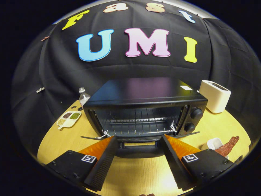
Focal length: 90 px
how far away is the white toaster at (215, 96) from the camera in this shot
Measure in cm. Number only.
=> 31.9
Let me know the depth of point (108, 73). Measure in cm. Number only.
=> 66.0
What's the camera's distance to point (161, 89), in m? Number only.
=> 0.243
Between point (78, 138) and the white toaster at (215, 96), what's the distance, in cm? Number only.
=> 72.5
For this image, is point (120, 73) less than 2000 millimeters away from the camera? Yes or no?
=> yes
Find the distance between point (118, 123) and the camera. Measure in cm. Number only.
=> 33.6
